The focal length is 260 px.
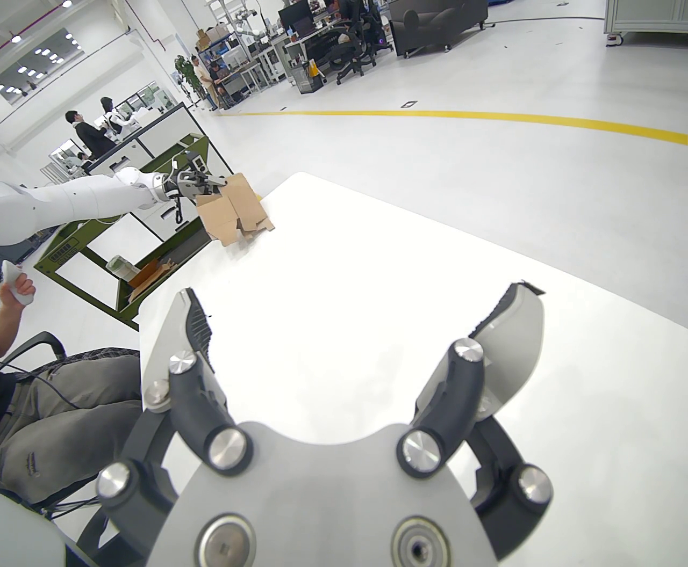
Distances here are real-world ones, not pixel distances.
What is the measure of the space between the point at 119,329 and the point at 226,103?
163.04 inches

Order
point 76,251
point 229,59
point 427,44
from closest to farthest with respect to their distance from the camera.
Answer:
1. point 76,251
2. point 427,44
3. point 229,59

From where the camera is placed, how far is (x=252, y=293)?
50.7 cm

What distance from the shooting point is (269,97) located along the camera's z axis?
396.2 centimetres

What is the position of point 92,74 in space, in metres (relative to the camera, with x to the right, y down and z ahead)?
(-4.197, -3.384, 3.942)

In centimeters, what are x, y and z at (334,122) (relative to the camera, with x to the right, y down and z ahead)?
(-3.6, -143.8, 244.4)

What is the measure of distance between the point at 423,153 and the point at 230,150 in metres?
2.45

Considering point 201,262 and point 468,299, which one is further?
point 201,262

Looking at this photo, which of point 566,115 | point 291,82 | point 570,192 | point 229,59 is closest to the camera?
point 570,192

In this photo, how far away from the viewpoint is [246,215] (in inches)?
25.19

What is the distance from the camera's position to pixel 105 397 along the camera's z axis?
2.116ft

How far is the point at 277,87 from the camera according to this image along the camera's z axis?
4213 mm

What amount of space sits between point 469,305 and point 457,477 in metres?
0.18

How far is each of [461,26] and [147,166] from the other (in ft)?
9.77

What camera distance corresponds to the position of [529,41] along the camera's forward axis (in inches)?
82.91

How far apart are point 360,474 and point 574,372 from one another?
11.37 inches

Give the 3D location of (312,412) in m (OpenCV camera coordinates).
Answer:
(-0.032, 0.176, 0.316)

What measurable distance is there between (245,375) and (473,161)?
155.0 centimetres

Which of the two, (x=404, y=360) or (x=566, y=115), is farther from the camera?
(x=566, y=115)

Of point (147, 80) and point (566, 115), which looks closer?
point (566, 115)

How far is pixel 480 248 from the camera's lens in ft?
1.17

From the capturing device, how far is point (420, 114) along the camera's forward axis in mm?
1943

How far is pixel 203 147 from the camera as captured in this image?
88.3cm
